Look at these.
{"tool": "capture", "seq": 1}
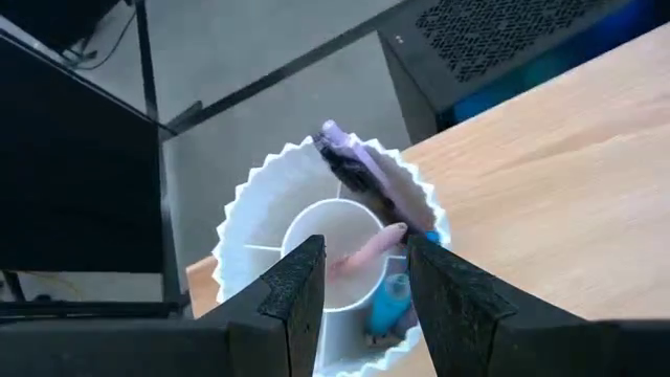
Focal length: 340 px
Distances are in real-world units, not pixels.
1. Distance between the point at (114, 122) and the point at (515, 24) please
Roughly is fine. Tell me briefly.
Somewhere around 1490 millimetres.
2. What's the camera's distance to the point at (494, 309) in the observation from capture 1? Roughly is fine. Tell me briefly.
Estimated at 61 millimetres.
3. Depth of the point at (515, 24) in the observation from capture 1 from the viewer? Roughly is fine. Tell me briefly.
Roughly 610 millimetres from the viewpoint.
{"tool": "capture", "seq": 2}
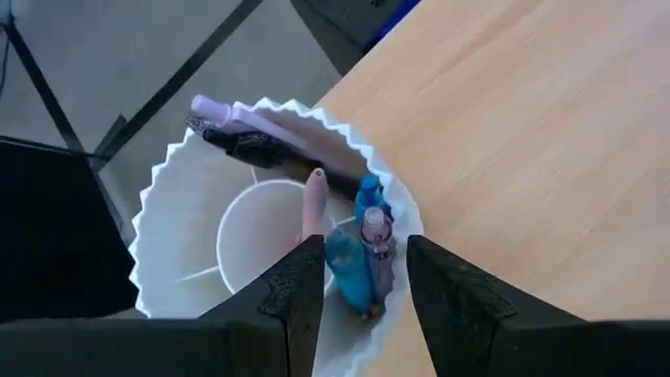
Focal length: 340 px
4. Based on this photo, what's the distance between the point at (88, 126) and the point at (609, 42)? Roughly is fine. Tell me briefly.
approx 1913 millimetres
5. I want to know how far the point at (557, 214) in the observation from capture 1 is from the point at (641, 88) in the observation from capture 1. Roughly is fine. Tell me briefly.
Roughly 111 millimetres.
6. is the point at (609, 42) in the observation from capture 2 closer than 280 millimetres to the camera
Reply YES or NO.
YES
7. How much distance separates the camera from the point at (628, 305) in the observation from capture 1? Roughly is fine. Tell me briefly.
Depth: 210 millimetres.
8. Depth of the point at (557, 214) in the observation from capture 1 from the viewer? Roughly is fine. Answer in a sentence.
The camera is 237 millimetres from the point at (557, 214) in the observation from capture 1.
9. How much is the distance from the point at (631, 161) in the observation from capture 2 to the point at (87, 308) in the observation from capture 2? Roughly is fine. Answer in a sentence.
I'd say 1422 millimetres.
